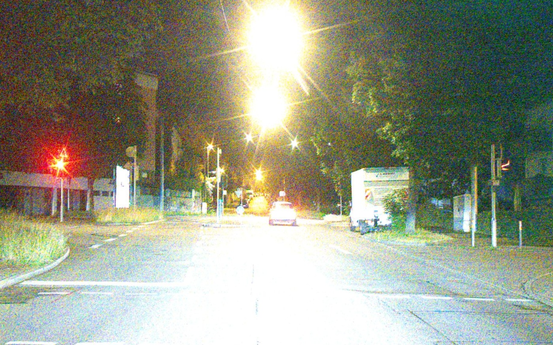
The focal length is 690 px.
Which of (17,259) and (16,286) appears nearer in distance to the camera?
(16,286)

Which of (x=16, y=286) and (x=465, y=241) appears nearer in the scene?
(x=16, y=286)

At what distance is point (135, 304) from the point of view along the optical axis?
395 inches

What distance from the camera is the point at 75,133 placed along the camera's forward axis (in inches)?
1915

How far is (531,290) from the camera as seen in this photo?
486 inches

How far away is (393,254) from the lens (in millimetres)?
21231

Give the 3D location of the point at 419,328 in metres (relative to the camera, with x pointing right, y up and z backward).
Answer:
(1.78, -1.85, -8.51)

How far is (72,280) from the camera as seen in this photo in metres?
13.1

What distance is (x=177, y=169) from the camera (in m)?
76.0

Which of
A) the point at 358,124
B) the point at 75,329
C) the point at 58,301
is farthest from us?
the point at 358,124

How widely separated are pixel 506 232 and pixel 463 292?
58.8 feet

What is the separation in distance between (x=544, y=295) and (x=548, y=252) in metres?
10.3

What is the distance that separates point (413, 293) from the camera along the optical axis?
11.7 metres

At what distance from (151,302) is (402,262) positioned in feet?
30.6

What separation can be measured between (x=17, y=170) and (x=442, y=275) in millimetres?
40313

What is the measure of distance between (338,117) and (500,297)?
32552 mm

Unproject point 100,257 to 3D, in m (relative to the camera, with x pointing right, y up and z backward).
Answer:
(-4.65, -2.14, -18.09)

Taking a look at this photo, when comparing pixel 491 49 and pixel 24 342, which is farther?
pixel 491 49

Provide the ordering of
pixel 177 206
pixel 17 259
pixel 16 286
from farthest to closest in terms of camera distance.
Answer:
pixel 177 206 > pixel 17 259 > pixel 16 286

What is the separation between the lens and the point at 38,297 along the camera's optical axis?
10674 mm

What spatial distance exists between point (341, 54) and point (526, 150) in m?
13.8

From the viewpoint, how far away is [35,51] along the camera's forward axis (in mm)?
18480

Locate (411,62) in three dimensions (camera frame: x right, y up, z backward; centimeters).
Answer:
(506, 392, -2587)
